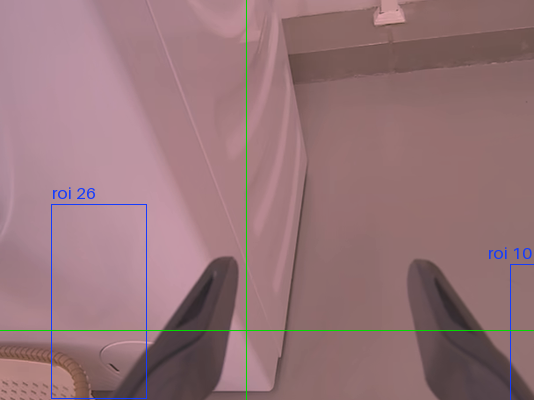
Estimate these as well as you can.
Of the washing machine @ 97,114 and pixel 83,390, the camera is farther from pixel 83,390.
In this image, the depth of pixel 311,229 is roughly 0.62 m.
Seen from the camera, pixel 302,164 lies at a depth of 0.67 m.
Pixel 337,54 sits 0.90 m from the camera.
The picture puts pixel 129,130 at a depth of 0.24 m.
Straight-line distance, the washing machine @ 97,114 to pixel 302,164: 0.46 m.
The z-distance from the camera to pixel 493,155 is 0.66 m.
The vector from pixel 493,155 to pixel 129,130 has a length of 0.60 m.
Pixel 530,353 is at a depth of 0.42 m.
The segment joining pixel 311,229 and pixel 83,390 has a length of 0.35 m.
